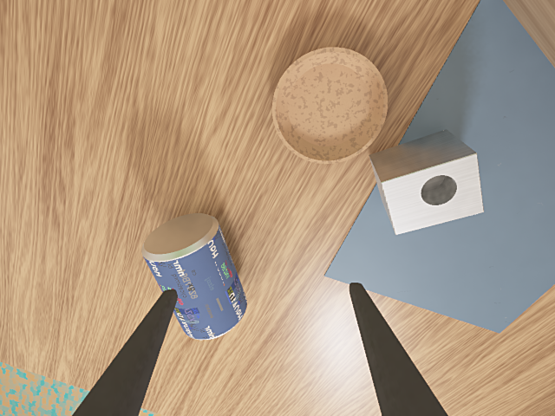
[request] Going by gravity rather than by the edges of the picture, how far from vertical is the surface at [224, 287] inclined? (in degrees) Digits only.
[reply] 30
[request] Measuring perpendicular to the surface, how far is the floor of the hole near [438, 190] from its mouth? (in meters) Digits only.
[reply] 0.02
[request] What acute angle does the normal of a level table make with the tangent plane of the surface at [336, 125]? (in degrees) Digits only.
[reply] 90
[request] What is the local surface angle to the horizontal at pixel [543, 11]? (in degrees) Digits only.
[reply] 90
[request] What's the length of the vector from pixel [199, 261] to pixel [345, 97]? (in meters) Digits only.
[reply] 0.18
